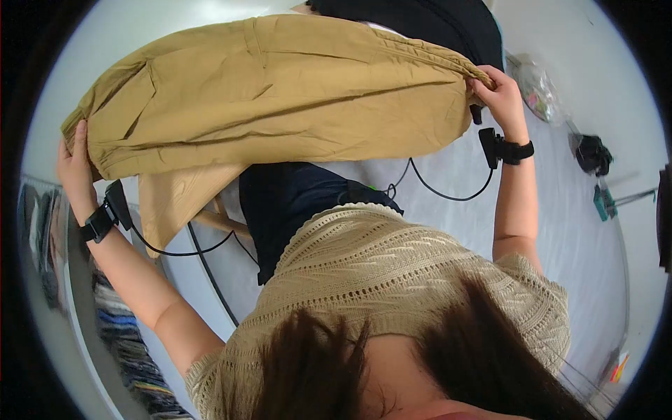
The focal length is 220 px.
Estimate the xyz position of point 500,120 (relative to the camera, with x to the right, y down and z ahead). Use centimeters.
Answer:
(22.4, -14.4, 23.3)

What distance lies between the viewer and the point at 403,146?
0.351 meters

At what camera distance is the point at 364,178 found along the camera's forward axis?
107.1 centimetres

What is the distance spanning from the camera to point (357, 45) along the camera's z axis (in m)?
0.174

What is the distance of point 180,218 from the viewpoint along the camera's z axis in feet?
1.260

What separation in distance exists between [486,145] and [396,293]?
0.970ft

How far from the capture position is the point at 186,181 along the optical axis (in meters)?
0.396

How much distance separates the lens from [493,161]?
0.304 metres

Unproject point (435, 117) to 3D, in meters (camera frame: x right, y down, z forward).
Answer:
(0.143, -0.164, 0.303)

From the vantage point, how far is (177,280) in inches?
42.89

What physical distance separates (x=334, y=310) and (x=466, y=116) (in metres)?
0.356

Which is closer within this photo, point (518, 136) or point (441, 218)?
point (518, 136)

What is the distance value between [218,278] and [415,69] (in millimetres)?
1367

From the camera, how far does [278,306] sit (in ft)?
0.676

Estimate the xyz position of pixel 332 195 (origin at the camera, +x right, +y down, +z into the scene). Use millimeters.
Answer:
(-34, -52, 479)

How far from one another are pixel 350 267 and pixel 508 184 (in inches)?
11.38

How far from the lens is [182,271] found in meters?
1.042

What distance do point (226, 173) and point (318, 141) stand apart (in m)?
0.229

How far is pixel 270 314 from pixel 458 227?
102.9 centimetres
